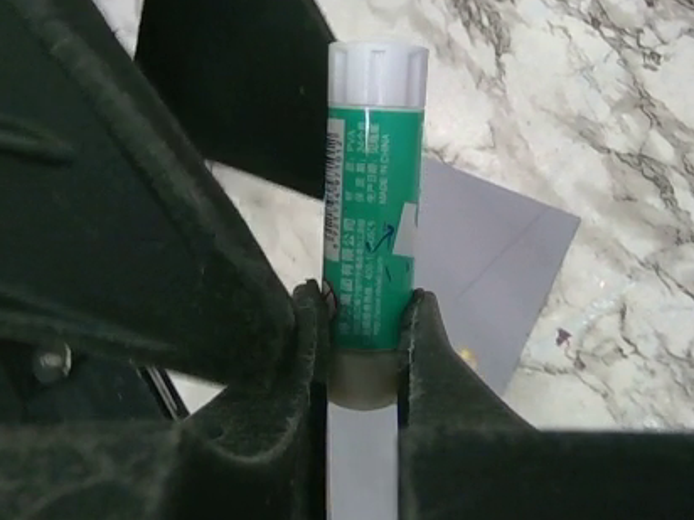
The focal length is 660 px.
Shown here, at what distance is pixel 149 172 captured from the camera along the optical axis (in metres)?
0.076

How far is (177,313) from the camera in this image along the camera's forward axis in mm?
82

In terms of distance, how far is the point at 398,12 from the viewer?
16.90 inches

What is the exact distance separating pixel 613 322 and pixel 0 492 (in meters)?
0.353

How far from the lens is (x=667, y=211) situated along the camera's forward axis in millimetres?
348

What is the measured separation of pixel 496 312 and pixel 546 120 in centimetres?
11.8

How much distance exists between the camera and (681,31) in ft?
1.187

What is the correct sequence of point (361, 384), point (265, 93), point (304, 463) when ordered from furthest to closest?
point (265, 93), point (361, 384), point (304, 463)

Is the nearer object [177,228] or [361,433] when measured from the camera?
[177,228]

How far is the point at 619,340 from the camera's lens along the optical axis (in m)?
0.346

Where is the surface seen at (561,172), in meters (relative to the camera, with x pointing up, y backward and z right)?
(0.051, -0.373, 0.125)

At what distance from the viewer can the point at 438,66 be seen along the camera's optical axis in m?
0.412

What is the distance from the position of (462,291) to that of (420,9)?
190 millimetres

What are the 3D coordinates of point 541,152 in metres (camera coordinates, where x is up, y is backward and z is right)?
(0.064, -0.379, 0.115)

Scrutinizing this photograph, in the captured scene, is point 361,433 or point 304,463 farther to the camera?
point 361,433

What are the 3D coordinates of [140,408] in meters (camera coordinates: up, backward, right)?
(-0.094, -0.440, -0.131)

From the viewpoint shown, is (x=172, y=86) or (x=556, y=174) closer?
(x=172, y=86)

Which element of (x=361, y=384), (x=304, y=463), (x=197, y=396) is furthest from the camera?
(x=197, y=396)

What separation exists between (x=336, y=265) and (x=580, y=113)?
29.3 centimetres

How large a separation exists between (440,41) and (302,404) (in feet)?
1.214

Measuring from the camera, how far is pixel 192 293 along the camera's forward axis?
8.1 cm

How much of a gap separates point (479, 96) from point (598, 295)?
141 mm

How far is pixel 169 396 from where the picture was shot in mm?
437
